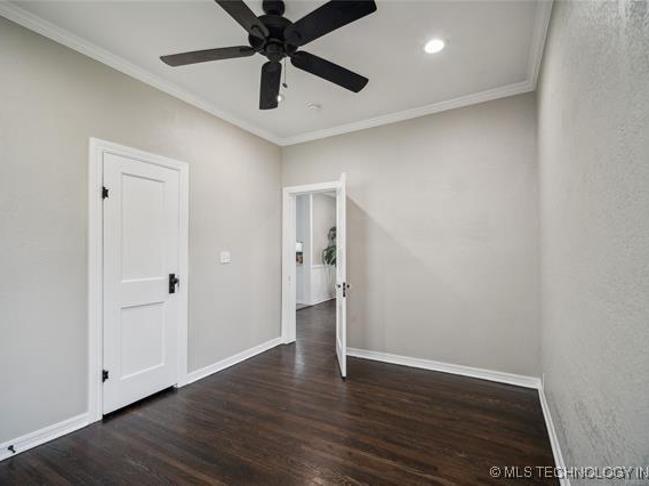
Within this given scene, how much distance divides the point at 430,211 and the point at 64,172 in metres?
3.27

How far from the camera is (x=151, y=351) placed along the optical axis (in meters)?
2.74

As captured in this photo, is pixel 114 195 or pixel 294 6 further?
pixel 114 195

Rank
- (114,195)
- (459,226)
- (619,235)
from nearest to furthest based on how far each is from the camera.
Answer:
(619,235)
(114,195)
(459,226)

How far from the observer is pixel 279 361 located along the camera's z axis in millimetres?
3571

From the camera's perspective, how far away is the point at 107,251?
243 cm

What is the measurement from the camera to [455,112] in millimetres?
3149

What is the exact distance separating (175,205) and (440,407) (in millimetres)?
3044

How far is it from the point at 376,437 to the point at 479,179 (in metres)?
2.56

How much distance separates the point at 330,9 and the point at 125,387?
3.12m

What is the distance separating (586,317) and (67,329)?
3.15 meters

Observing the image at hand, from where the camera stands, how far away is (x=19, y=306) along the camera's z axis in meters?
2.01

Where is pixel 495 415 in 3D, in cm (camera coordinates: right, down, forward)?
(136, 138, 230)

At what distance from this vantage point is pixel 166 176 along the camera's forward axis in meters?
2.87

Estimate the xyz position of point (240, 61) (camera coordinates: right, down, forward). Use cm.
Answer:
(-70, -153, 249)

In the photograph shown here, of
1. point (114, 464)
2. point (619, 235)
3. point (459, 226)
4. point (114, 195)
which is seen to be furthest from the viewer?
point (459, 226)

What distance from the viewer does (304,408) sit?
2489mm

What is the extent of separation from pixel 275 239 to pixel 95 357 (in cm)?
239

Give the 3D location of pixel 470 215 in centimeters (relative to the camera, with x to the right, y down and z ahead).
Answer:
(153, -29, 305)

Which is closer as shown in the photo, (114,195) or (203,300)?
(114,195)

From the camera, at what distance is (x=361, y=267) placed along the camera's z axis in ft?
12.1

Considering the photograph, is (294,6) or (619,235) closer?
(619,235)

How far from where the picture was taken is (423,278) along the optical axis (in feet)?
10.8
